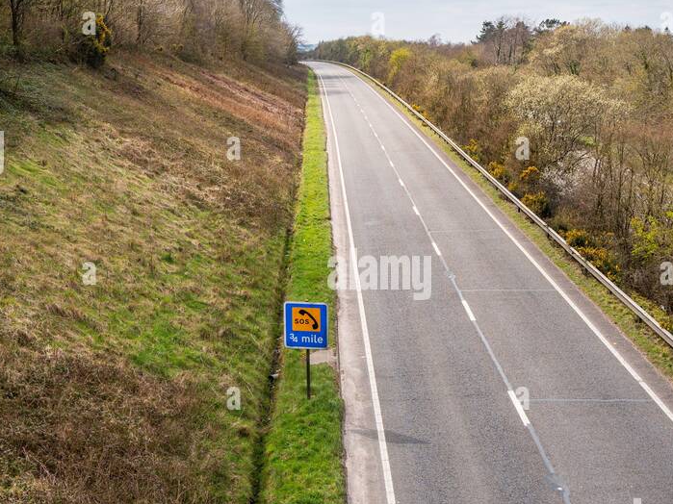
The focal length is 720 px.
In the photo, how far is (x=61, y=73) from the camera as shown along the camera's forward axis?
36.8m

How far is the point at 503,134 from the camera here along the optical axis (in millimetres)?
40654

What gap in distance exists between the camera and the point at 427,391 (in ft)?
56.1

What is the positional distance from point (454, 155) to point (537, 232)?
54.0 ft

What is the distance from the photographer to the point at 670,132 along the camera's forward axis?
126ft

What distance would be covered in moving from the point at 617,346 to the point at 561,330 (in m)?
1.70

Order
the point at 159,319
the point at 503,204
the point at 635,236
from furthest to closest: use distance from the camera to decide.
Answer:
the point at 503,204
the point at 635,236
the point at 159,319

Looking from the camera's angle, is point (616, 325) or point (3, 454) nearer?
point (3, 454)

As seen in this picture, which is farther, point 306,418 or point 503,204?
point 503,204

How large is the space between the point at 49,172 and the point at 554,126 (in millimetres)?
23272

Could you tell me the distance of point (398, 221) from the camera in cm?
3136

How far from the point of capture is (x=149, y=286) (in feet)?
65.9

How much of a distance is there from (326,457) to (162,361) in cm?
484

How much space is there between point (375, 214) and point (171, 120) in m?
12.8

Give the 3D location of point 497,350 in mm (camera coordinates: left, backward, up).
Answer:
(-4386, -19180, -2689)

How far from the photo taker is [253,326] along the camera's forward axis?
66.1ft

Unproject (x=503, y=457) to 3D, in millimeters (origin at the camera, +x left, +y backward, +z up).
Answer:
(-3407, -14198, -4198)

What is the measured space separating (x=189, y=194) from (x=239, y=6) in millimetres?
56129

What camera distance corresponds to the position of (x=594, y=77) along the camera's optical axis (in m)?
56.1

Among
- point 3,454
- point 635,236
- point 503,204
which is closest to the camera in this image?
point 3,454

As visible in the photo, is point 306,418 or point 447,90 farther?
point 447,90

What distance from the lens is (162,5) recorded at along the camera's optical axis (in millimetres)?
52695

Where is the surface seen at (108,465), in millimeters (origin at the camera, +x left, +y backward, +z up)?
(3982, -12536, -3741)
